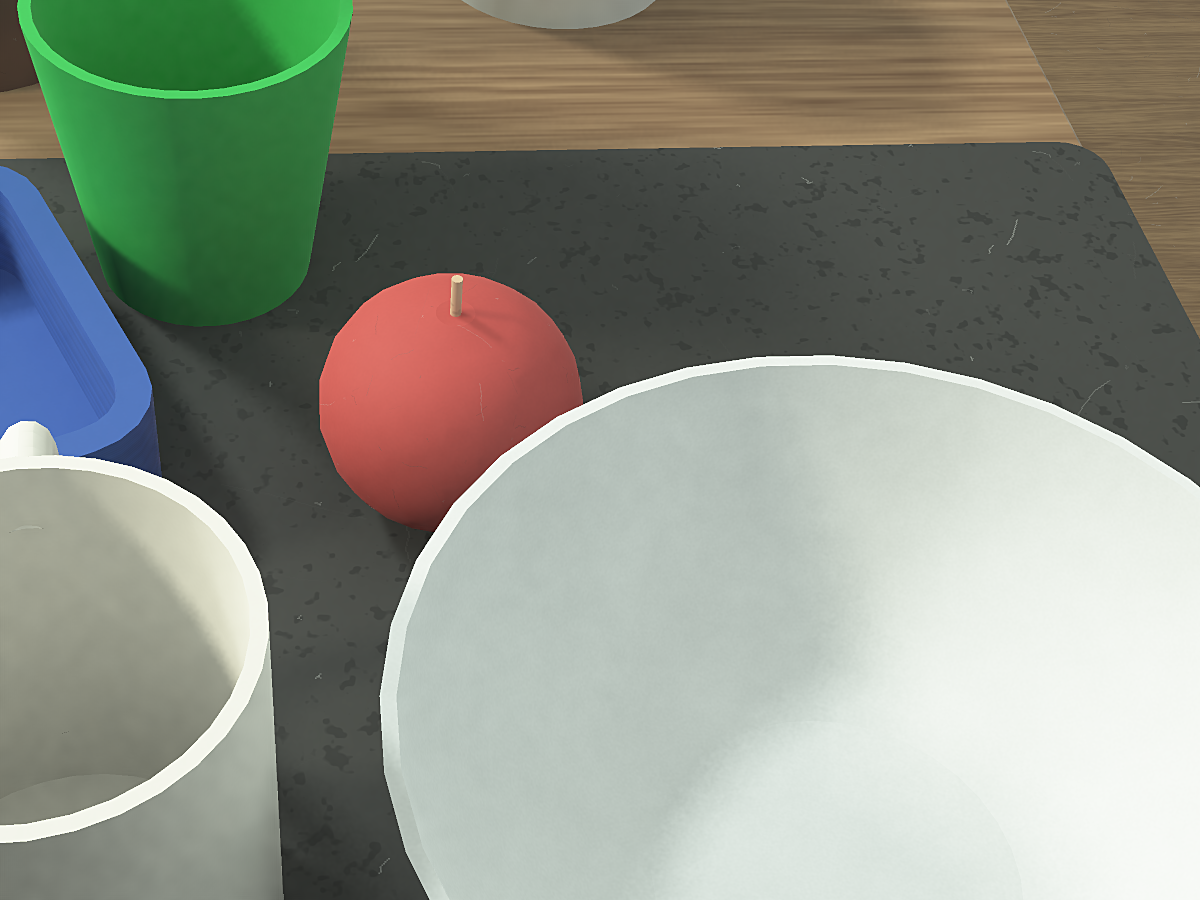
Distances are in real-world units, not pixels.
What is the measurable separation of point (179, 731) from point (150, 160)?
0.144m

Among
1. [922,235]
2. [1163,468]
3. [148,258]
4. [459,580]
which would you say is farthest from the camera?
[922,235]

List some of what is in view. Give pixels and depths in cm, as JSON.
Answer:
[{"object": "mug", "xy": [129, 689], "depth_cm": 37.3}]

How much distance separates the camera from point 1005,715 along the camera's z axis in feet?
1.377

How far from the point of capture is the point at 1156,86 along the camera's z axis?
2.184 metres

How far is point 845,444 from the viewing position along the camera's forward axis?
42.5cm

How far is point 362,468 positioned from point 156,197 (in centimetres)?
9.0

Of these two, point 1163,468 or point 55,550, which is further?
point 1163,468

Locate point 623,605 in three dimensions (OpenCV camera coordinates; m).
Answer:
(0.005, 0.034, 0.415)

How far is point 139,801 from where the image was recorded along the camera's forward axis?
0.284m

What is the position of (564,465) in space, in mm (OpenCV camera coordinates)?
(-7, 3, 399)

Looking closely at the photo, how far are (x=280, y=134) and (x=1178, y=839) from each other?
257 mm

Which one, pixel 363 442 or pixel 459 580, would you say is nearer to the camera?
pixel 459 580

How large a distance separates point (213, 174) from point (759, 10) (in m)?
0.239

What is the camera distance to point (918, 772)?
0.414 meters

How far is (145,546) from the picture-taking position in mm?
339

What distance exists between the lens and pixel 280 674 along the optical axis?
1.383 ft

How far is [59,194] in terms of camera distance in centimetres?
52.8
